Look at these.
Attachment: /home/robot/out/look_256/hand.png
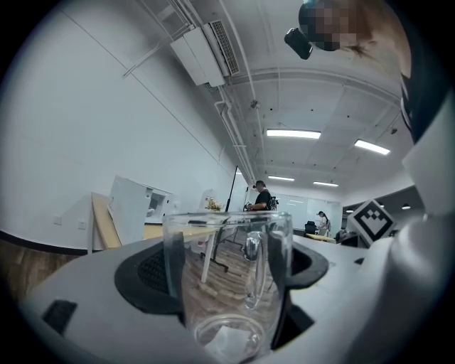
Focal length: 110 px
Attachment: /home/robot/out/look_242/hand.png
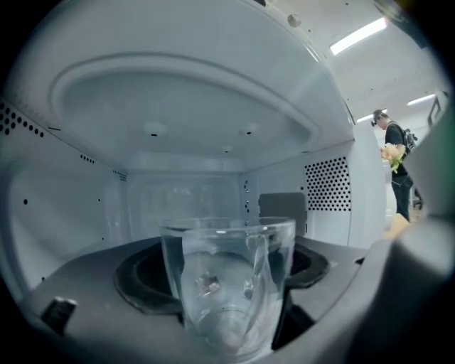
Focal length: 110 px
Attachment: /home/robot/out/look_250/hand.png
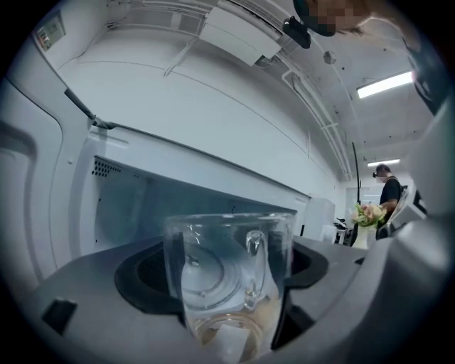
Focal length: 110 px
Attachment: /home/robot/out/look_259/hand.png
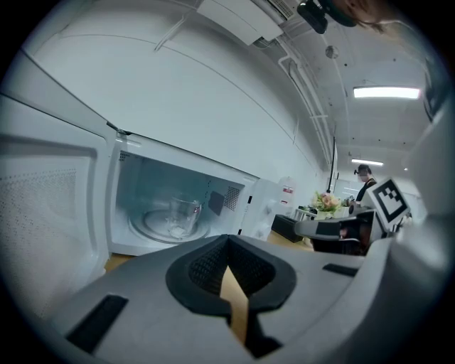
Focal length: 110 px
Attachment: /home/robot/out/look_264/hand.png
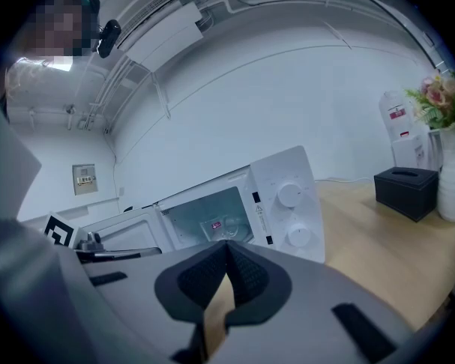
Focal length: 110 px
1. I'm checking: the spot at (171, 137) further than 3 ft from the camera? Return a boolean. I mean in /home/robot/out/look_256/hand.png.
True
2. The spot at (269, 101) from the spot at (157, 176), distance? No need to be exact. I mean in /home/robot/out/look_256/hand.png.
10 ft
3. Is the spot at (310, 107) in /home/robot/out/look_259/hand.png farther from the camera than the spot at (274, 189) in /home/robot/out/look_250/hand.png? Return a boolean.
True
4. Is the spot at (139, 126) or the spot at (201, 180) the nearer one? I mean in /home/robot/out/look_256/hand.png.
The spot at (139, 126)
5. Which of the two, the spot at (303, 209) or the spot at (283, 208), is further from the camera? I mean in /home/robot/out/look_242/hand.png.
The spot at (283, 208)
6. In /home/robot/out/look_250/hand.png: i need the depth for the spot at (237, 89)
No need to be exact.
4 ft
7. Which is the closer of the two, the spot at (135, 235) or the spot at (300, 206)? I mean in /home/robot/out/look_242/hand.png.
The spot at (300, 206)
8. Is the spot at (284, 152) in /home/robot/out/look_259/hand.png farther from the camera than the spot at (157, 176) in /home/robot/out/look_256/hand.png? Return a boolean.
True
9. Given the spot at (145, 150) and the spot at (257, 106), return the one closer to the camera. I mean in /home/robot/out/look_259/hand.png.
The spot at (145, 150)
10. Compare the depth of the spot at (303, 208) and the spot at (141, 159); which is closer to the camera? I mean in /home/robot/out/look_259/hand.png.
The spot at (141, 159)
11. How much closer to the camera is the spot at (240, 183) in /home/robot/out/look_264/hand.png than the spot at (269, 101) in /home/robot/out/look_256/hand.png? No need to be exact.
6 ft
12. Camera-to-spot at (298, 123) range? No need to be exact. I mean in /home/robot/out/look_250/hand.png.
6 ft
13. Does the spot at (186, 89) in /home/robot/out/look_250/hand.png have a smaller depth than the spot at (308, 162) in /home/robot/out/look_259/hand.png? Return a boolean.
True
